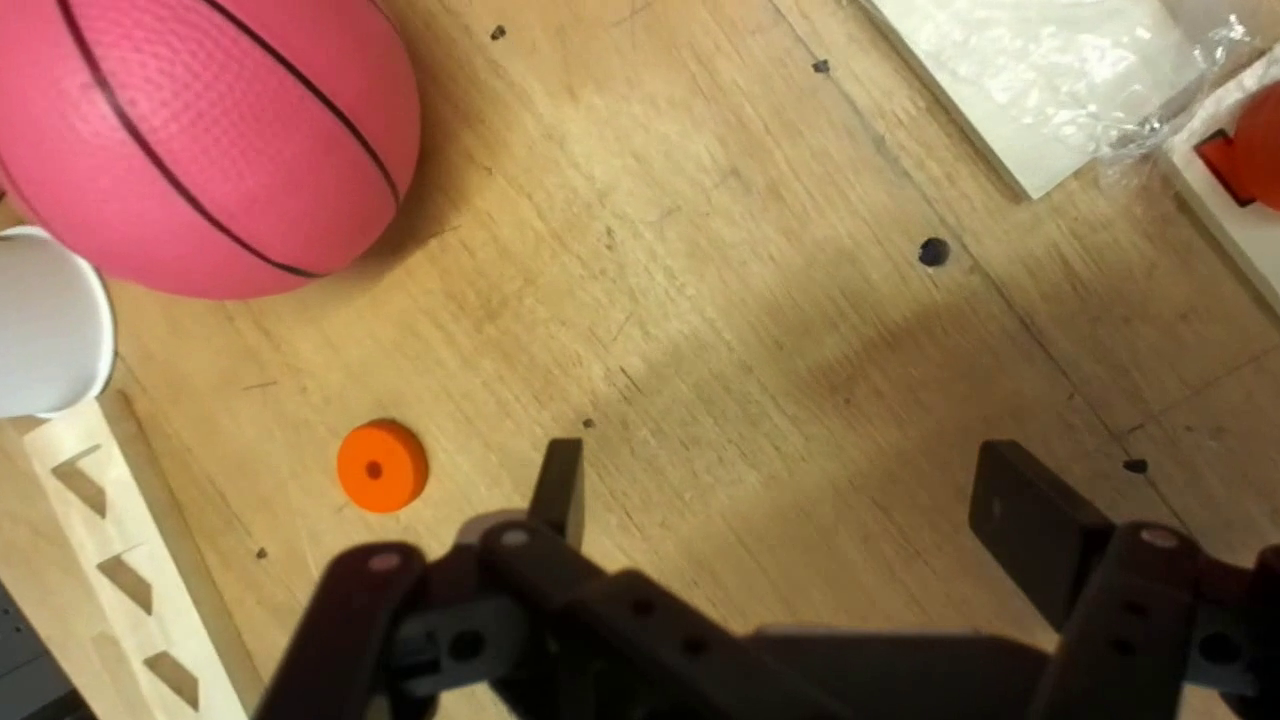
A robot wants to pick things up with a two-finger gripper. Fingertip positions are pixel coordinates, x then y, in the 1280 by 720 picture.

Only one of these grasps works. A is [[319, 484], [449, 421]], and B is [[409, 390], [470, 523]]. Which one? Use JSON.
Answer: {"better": "A", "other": "slips"}

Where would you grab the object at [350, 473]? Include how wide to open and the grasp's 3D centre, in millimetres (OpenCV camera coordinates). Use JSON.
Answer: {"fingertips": [[356, 399], [418, 528]], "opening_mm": 58, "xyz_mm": [-104, 40, 297]}

